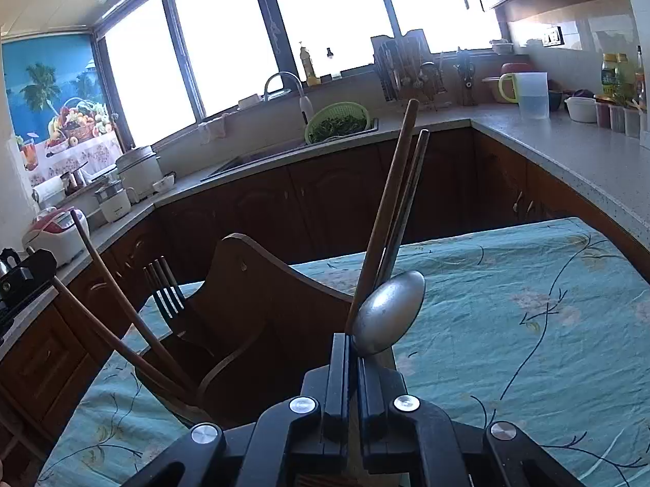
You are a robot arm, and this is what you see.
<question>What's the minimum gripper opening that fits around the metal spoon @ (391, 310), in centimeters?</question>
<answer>1.8 cm</answer>
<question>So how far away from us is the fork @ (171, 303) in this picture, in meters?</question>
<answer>0.186 m</answer>
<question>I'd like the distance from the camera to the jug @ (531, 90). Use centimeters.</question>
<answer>79.1 cm</answer>
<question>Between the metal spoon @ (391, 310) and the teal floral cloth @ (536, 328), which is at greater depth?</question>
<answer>the teal floral cloth</answer>
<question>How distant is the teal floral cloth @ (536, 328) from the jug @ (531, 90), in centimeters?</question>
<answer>92.0 cm</answer>
